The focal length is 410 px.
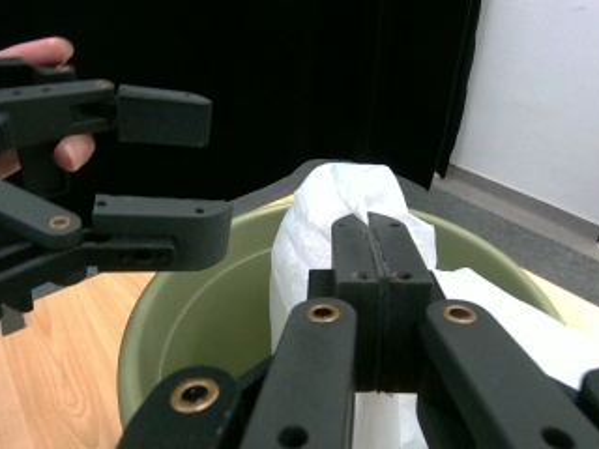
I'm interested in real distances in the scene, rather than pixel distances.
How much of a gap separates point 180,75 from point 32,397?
1043 mm

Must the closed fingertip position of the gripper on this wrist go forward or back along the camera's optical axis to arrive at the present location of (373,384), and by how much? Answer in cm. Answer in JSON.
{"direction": "back", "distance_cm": 2.8}

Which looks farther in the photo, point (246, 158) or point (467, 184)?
point (467, 184)

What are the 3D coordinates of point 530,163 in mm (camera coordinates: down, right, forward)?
(-263, 998, 1678)

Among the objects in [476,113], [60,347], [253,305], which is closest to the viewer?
[253,305]

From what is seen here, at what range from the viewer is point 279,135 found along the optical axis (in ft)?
5.204

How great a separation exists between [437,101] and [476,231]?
57.4 cm

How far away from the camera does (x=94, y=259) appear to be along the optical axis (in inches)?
5.05

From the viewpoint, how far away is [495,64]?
164.2cm

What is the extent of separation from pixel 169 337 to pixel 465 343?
0.198 m

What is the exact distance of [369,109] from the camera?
1559 millimetres

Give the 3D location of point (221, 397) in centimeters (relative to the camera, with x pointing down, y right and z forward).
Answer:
(2.4, -1.1, 5.8)

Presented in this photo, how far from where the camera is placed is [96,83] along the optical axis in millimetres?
188

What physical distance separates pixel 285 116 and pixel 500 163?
100.4 centimetres

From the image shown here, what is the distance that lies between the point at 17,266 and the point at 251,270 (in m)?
0.175

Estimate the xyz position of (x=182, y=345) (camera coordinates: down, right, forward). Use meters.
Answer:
(0.070, -0.067, 0.242)

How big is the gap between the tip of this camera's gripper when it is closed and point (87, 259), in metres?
0.083

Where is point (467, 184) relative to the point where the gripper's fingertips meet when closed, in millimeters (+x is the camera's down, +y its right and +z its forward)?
(-207, 819, 1855)

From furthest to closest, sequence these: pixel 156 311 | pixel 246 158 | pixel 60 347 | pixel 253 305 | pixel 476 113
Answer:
1. pixel 476 113
2. pixel 246 158
3. pixel 60 347
4. pixel 253 305
5. pixel 156 311

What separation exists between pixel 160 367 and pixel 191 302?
4.7 cm

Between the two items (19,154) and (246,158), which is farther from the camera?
(246,158)

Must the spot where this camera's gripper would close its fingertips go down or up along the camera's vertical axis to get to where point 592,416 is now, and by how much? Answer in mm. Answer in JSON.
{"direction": "down", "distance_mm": 21}

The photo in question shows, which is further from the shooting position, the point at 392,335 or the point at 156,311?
the point at 156,311

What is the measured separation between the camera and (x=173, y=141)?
20.5cm

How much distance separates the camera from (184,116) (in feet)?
0.644

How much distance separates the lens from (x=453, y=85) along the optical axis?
1.378 meters

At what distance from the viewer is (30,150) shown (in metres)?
0.183
